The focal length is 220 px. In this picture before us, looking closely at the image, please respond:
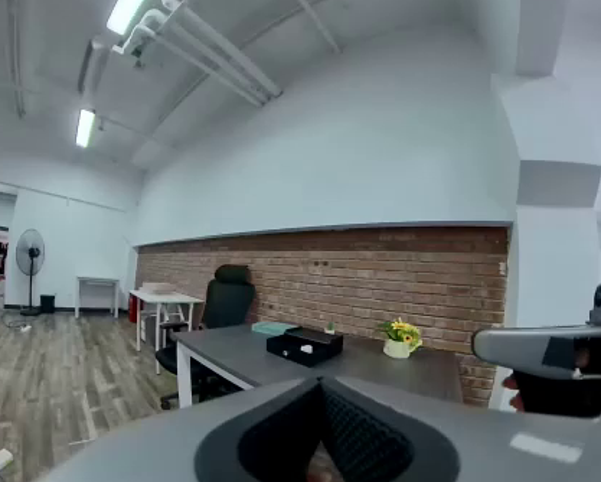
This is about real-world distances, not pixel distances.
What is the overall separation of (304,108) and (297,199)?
2.820 feet

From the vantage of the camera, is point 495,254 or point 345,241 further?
point 345,241

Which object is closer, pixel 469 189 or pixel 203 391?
pixel 469 189

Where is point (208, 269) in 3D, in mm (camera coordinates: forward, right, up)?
(2339, -1028, -293)

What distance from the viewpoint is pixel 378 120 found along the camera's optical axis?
1.320m

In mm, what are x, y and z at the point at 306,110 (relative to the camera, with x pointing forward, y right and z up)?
(1742, 31, 1105)

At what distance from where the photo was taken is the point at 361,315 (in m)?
1.244

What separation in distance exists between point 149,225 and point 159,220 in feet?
1.720

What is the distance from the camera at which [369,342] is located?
3.570ft

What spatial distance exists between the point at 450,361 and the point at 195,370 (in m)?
1.514

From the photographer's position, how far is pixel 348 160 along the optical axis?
1385mm

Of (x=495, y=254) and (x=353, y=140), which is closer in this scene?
(x=495, y=254)

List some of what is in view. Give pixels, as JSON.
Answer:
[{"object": "box", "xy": [303, 344]}]

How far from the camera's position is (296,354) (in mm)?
765

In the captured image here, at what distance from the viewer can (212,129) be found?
8.968ft

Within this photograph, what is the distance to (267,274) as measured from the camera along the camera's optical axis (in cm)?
177.2

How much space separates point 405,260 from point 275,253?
1.003m

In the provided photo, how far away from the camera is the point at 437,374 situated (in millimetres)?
631
